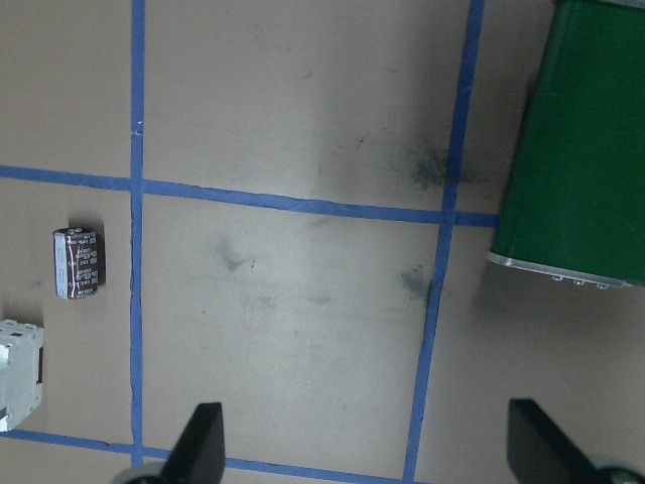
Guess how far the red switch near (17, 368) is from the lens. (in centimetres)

Roughly 37.1 centimetres.

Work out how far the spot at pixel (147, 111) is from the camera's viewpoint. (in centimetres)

I'd estimate 35.4 centimetres.

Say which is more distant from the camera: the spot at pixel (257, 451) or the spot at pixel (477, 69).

The spot at pixel (257, 451) sits farther back.

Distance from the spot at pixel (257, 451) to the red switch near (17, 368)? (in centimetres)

Looks like 20.8 centimetres.

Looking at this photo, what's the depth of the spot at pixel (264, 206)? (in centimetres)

About 36.4 centimetres.

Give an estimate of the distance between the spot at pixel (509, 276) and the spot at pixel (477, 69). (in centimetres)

Approximately 15.8 centimetres.

